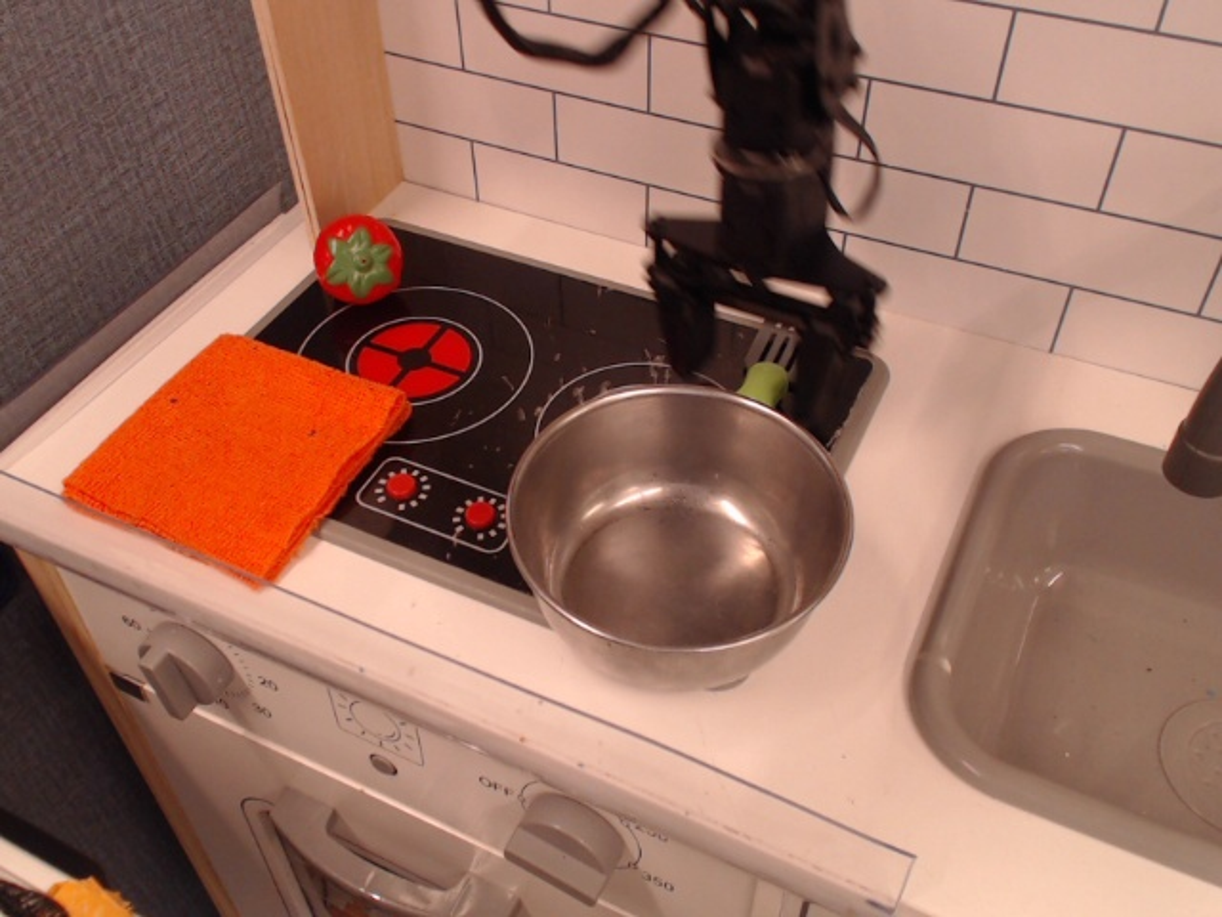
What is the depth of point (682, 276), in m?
0.468
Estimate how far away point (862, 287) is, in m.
0.431
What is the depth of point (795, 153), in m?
0.409
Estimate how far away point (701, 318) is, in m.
0.490
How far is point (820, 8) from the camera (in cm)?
36.7
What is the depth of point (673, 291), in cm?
46.8
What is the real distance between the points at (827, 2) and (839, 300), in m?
0.116
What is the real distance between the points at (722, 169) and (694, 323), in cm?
8.5
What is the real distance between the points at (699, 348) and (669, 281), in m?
0.043
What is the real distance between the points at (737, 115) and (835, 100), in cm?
3.4
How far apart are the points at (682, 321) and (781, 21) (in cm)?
12.1
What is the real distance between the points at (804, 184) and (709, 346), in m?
0.100
